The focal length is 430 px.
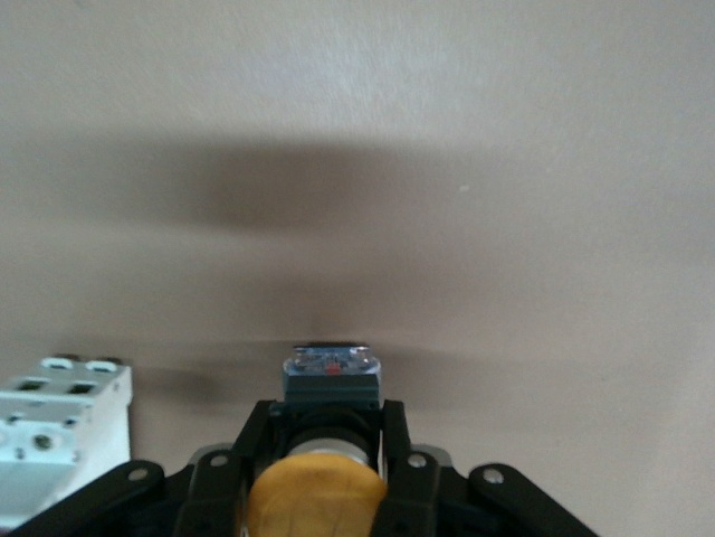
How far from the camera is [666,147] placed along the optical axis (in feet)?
0.549

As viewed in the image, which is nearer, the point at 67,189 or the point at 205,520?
the point at 205,520

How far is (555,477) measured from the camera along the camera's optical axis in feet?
0.697

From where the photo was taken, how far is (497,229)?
173 millimetres

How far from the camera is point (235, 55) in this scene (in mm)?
149

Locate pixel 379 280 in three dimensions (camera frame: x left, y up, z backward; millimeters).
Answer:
(-8, -4, -176)

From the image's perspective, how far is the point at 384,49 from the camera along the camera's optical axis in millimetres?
151

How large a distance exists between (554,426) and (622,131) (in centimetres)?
13.3

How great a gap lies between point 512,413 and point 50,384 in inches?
7.53

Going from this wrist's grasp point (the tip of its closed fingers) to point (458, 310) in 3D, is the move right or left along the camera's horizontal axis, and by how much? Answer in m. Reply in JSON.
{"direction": "right", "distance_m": 0.052}

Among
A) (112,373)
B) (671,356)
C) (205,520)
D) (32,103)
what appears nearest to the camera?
(205,520)

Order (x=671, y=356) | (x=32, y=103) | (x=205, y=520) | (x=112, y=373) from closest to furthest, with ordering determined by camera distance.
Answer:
(x=205, y=520), (x=32, y=103), (x=112, y=373), (x=671, y=356)

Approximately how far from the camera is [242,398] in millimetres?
189

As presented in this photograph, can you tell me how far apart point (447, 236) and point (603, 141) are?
0.070m

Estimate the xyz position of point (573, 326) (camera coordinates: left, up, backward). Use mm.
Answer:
(-93, -24, -188)

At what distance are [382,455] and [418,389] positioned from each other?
0.058 metres

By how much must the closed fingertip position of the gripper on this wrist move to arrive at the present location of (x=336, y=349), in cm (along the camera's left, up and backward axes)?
(-0.1, 2.7, -1.4)

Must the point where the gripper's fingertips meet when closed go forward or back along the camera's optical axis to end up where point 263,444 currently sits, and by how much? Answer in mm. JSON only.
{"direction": "back", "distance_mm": 28}

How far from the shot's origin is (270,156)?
160 millimetres

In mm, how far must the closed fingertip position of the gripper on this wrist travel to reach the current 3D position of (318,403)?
24

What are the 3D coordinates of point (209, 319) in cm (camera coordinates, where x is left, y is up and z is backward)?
(6.2, -2.0, -17.7)

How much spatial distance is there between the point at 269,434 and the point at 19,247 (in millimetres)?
120

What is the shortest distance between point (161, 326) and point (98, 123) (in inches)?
3.14

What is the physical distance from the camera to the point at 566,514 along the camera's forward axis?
3.77 inches

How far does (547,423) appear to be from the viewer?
203mm

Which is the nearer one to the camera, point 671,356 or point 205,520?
point 205,520
